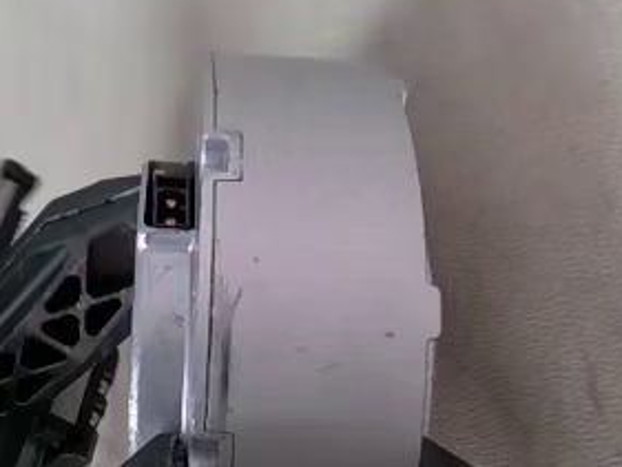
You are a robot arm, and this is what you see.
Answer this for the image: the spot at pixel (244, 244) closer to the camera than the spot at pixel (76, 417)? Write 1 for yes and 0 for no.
1
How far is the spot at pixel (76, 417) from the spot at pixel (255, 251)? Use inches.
4.6 inches
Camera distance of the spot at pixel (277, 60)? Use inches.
4.4 inches
